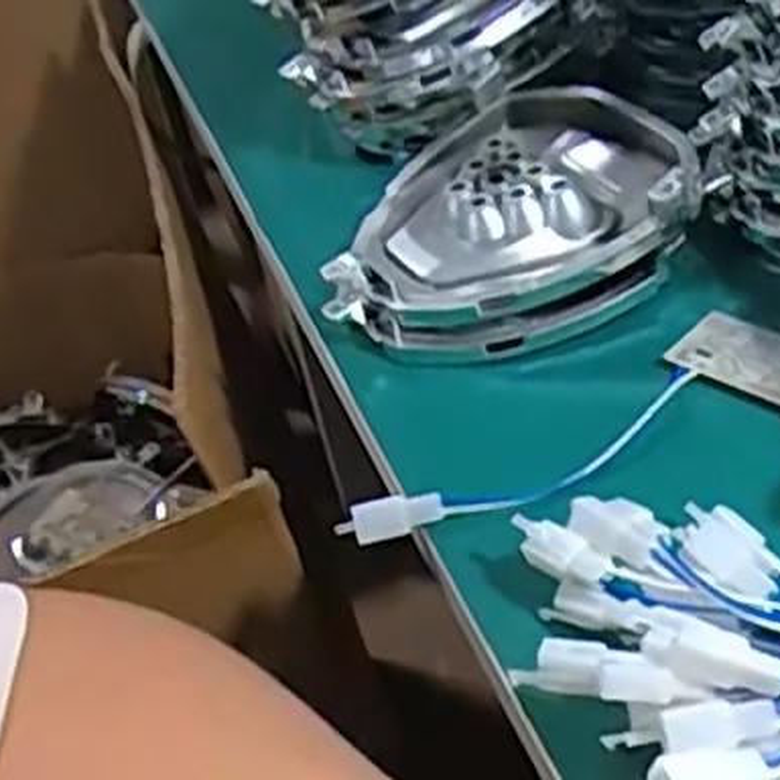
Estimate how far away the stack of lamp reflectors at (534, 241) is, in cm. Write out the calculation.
Edge pixels: (361, 330), (679, 130)
Actual size ≈ 15.6 cm
Apparent size = √((679 - 361)² + (330 - 130)²) = 376 px
Focal length ≈ 1190 px
Depth = focal length · actual size / apparent size = 1190 · 15.6 / 376 = 49.4 cm
